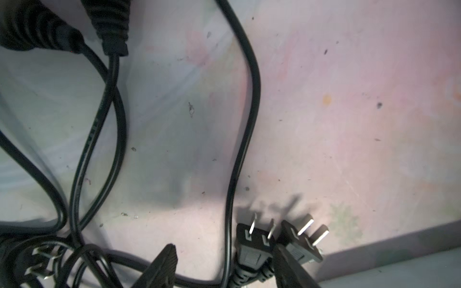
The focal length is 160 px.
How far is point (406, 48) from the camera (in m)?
0.090
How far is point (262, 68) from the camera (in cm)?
9.5
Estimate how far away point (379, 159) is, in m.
0.104
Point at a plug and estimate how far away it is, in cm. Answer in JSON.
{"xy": [300, 244], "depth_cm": 10.9}
